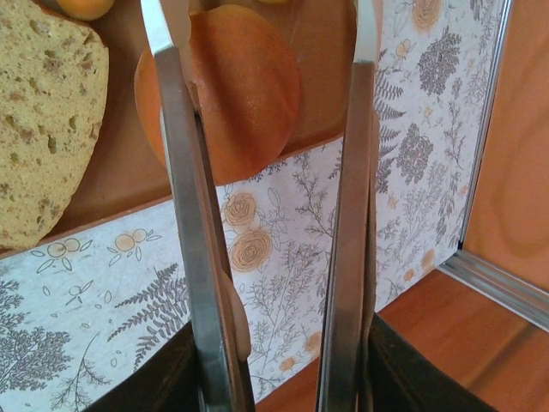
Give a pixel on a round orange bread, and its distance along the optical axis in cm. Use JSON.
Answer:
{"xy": [244, 95], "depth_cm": 15.8}

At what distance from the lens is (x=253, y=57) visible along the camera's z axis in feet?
0.517

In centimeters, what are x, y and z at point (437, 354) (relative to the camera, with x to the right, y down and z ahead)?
(21.7, 19.5, 44.4)

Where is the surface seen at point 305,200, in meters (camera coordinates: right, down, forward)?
(0.026, -0.008, 0.286)

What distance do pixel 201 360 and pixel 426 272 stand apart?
0.473 m

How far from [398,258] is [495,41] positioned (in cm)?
26.2

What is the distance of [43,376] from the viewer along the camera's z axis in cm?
21.6

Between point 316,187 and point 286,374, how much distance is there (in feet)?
0.748

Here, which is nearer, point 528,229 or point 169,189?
point 169,189

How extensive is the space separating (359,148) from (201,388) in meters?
0.071

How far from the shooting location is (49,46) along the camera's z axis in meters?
0.132

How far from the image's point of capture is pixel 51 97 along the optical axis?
0.456 ft

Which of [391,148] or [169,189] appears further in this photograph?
[391,148]

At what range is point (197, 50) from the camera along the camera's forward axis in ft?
0.484

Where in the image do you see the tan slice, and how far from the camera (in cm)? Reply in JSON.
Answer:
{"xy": [43, 129], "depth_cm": 14.3}

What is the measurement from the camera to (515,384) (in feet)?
1.322

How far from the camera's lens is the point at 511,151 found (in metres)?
0.435

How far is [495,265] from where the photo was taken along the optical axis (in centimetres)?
51.9
